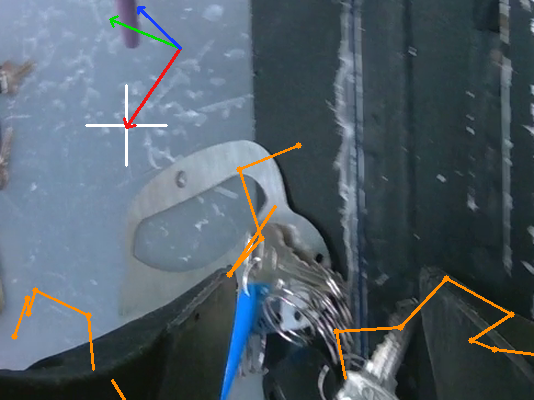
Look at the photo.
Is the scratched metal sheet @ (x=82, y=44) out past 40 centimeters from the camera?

No

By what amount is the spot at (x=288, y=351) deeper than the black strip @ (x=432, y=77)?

4.8 centimeters

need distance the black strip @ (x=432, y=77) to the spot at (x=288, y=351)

11.6 centimeters

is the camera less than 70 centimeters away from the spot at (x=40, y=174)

Yes

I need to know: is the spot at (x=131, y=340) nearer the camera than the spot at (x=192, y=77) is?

Yes

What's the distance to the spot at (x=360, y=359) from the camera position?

16.8 centimeters

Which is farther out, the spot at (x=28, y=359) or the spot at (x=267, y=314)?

The spot at (x=28, y=359)

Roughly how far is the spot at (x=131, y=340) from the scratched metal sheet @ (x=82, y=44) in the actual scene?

24.9 centimeters

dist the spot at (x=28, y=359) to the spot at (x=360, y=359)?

31.9 centimeters

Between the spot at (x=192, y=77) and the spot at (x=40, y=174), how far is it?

17.9 centimeters

